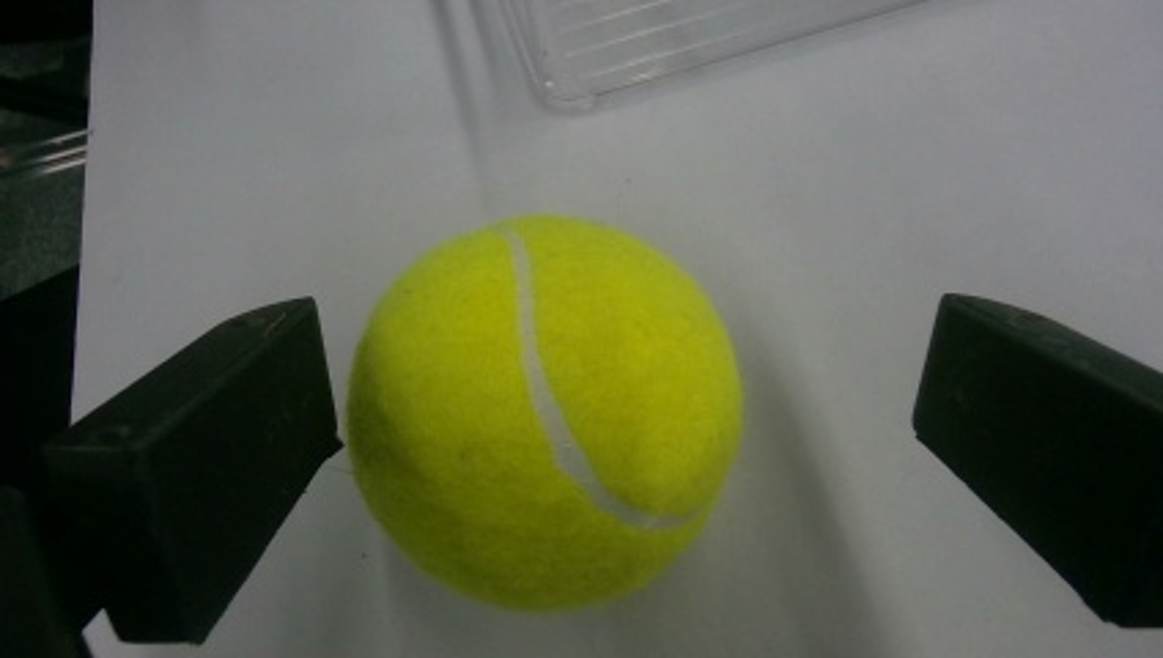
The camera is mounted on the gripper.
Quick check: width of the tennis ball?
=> Something like 5.7 centimetres.
